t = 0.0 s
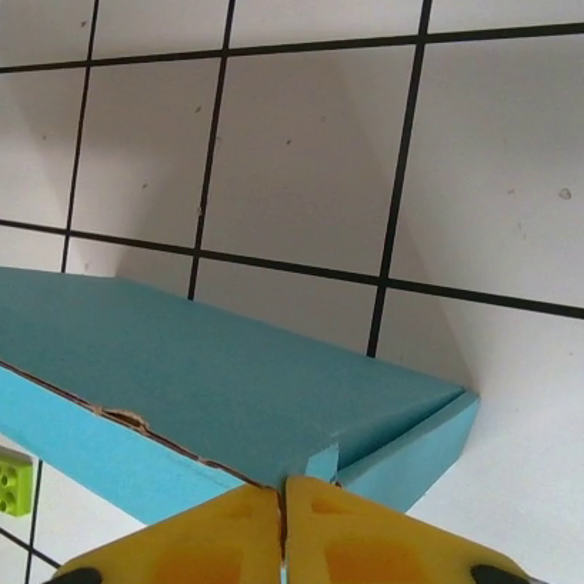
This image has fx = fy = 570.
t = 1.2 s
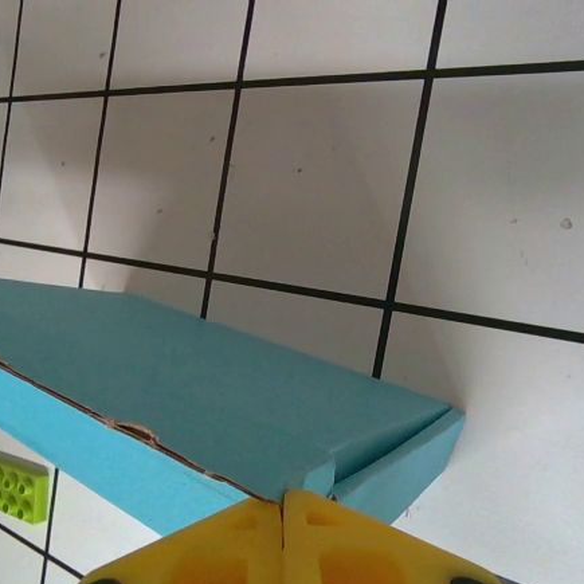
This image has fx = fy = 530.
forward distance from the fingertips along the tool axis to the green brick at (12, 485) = 19.7cm.
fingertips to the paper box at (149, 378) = 6.4cm.
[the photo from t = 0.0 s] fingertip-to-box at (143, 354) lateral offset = Left by 3.6cm.
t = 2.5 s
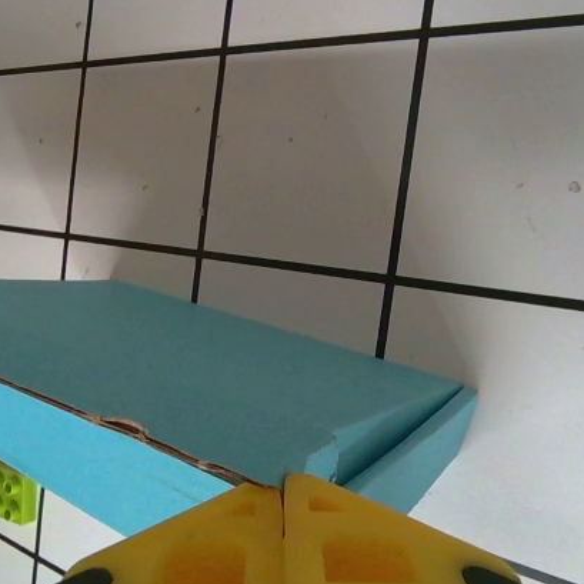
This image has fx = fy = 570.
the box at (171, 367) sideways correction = Left by 2.9cm.
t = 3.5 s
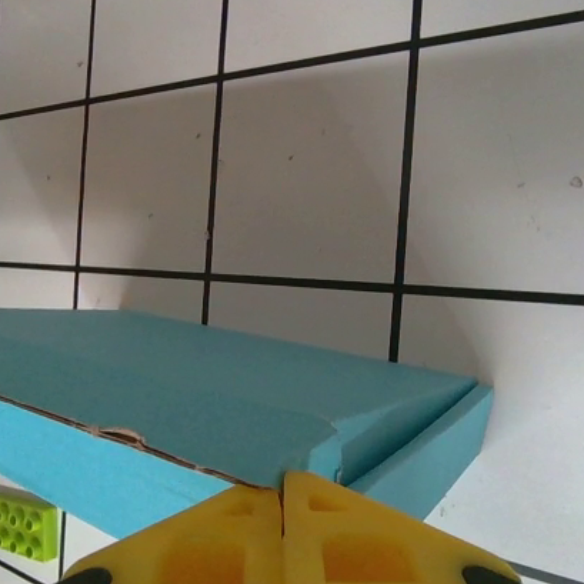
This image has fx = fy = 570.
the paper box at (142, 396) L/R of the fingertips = Left.
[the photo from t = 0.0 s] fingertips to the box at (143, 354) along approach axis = 6.1cm.
